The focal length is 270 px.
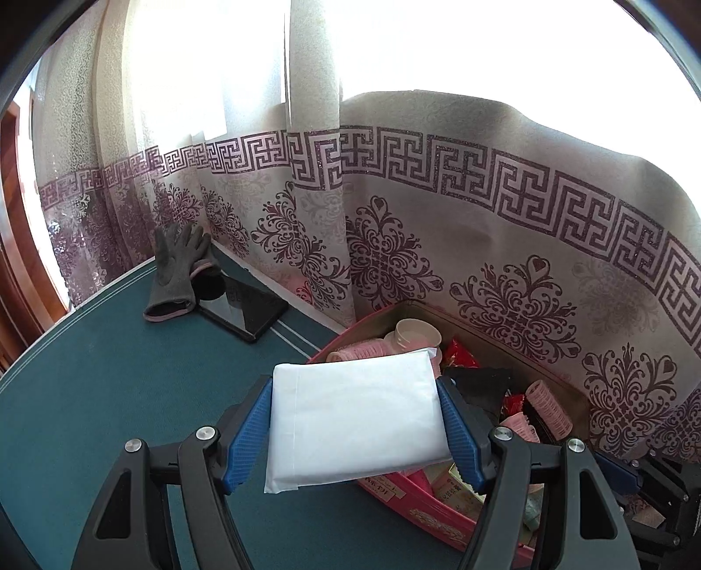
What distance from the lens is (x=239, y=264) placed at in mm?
425

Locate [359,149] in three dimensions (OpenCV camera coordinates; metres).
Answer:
(0.005, -0.149, 0.221)

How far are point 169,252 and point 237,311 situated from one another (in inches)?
7.07

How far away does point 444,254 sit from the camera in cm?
23.6

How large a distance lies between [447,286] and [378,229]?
0.299ft

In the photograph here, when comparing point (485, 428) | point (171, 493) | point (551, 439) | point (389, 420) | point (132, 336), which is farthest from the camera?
point (132, 336)

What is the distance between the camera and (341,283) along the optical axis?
0.272m

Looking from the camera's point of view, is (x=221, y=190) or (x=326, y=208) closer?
(x=326, y=208)

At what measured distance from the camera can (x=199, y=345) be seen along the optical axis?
0.291m

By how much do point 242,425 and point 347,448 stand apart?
1.57 inches

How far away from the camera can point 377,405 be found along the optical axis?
0.337ft

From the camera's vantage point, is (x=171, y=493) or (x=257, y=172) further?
(x=257, y=172)

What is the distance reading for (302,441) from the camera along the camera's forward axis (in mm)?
93

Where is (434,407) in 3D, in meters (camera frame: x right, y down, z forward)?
(0.033, 0.041, 0.103)

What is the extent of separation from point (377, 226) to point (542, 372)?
23.1cm

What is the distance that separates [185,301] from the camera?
12.78 inches

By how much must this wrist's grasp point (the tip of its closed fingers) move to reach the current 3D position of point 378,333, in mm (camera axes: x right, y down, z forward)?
(25, -9, 153)

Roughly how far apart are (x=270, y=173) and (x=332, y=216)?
16.2cm

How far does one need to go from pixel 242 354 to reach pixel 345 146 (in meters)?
0.245

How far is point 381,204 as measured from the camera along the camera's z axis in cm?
24.7

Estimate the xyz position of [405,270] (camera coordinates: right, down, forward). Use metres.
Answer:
(0.053, -0.040, 0.277)

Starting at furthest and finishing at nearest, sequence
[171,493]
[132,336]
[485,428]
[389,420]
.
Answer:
[132,336]
[171,493]
[389,420]
[485,428]

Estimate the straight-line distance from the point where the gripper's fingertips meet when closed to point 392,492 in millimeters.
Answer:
93

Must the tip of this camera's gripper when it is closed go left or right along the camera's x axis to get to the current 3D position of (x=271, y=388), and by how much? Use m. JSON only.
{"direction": "left", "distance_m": 0.036}

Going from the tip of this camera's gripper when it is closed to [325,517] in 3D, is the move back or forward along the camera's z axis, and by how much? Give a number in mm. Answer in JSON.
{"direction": "forward", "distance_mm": 35}

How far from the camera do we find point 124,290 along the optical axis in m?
0.359

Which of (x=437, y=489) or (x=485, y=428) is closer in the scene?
(x=485, y=428)
